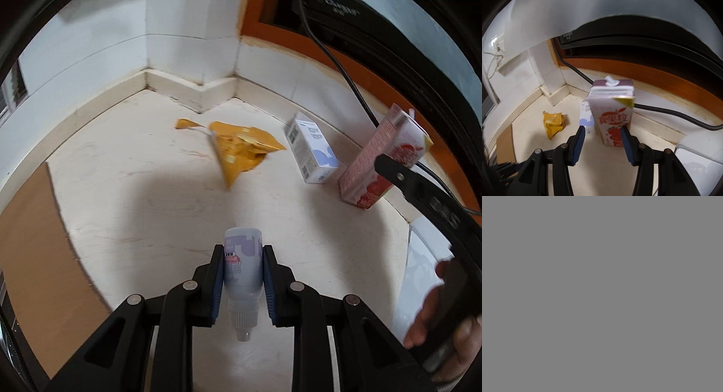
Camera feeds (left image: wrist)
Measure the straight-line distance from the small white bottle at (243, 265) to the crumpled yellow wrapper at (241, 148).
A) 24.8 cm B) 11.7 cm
B)
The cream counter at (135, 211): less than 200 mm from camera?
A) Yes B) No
A)
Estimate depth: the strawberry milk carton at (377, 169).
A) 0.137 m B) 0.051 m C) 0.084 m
A)
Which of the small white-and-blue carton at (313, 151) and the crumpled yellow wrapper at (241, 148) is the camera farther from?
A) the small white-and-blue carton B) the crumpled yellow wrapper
A)
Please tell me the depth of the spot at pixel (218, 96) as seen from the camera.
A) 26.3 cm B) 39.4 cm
A)
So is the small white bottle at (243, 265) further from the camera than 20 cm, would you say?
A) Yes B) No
B)
